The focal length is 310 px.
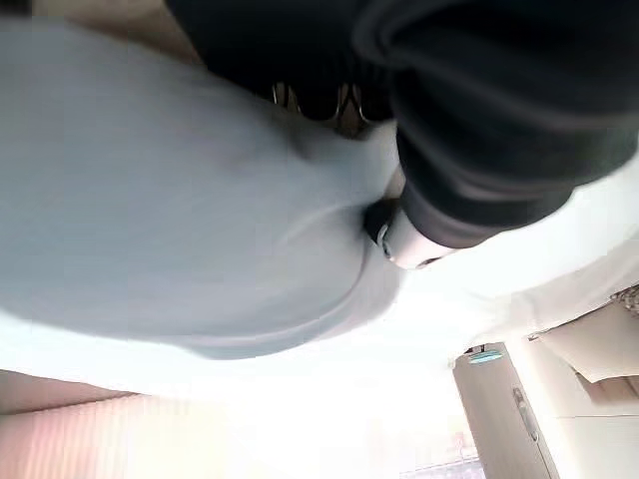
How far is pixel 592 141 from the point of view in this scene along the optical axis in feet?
0.20

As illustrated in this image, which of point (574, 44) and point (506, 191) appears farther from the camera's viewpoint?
point (506, 191)

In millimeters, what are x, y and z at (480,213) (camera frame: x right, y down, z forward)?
(44, -13, 89)

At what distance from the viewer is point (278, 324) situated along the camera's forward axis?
16.6 cm

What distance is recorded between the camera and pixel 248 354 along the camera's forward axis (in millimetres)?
174

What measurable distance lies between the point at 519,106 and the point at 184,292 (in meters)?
0.14

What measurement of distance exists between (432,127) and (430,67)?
0.040ft

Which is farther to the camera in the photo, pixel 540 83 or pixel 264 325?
pixel 264 325

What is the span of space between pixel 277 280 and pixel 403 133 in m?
0.09

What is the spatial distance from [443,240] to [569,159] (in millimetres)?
46

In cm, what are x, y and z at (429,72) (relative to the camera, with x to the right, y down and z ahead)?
(2.1, -3.8, 6.4)

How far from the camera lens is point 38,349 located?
19.3 centimetres

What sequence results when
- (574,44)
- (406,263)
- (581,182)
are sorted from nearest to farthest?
(574,44) < (581,182) < (406,263)

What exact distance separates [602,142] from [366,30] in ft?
0.17

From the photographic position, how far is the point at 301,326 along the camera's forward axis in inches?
6.72

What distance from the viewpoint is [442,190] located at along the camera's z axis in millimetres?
87

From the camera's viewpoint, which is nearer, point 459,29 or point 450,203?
point 459,29

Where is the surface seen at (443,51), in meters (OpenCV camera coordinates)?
(0.022, -0.039, 0.059)

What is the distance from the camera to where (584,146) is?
0.207ft

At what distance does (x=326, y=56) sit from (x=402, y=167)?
3.35 inches

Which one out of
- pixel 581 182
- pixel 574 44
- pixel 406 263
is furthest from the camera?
pixel 406 263

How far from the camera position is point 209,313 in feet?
0.50

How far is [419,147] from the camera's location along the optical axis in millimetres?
78
